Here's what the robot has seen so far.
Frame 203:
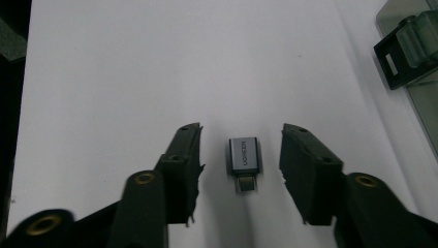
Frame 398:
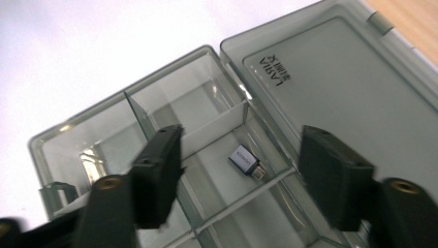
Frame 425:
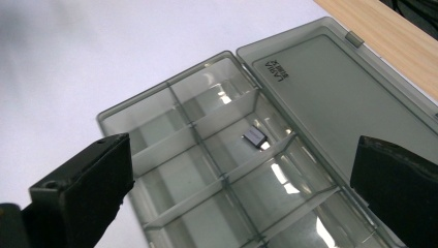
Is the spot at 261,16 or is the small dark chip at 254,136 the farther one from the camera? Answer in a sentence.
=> Comparing how far the spot at 261,16 and the small dark chip at 254,136 are from the camera, the farther is the spot at 261,16.
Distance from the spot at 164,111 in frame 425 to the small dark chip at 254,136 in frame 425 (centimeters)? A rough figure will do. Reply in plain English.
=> Straight-line distance, the small dark chip at 254,136 in frame 425 to the spot at 164,111 in frame 425: 9 cm.
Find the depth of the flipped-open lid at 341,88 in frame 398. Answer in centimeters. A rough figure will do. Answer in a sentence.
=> The distance between the camera and the flipped-open lid at 341,88 in frame 398 comes out to 17 cm.
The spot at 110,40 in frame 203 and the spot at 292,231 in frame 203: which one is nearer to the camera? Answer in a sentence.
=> For the spot at 110,40 in frame 203 versus the spot at 292,231 in frame 203, closer to the camera is the spot at 292,231 in frame 203.
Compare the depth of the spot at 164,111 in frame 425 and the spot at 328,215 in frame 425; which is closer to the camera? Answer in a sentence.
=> In the comparison between the spot at 164,111 in frame 425 and the spot at 328,215 in frame 425, the closer to the camera is the spot at 328,215 in frame 425.
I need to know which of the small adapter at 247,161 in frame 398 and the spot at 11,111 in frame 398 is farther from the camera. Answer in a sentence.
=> Depth comparison of the small adapter at 247,161 in frame 398 and the spot at 11,111 in frame 398: the farther is the spot at 11,111 in frame 398.
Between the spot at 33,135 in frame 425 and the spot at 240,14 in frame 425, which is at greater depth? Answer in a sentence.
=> Of the two, the spot at 33,135 in frame 425 and the spot at 240,14 in frame 425, the farther is the spot at 240,14 in frame 425.
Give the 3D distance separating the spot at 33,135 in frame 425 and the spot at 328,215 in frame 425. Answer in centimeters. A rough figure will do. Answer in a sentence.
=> The spot at 33,135 in frame 425 and the spot at 328,215 in frame 425 sit about 29 cm from each other.
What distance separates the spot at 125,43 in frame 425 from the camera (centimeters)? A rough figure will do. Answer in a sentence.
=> The range from the camera to the spot at 125,43 in frame 425 is 27 cm.
